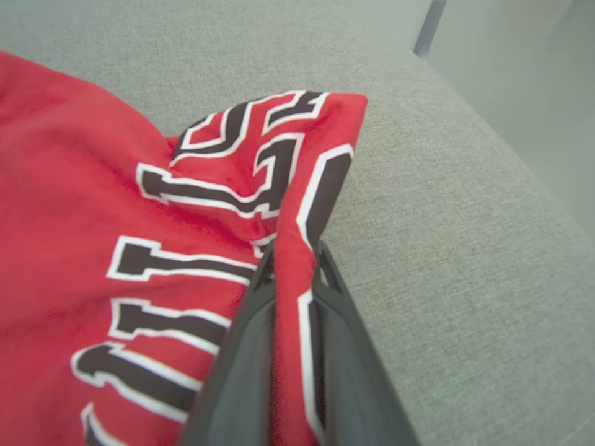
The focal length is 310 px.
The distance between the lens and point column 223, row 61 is 0.223 m.
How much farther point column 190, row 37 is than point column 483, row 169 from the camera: 0.049 m.
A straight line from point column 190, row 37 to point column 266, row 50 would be 0.061 m long.
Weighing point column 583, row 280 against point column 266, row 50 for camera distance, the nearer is point column 583, row 280.
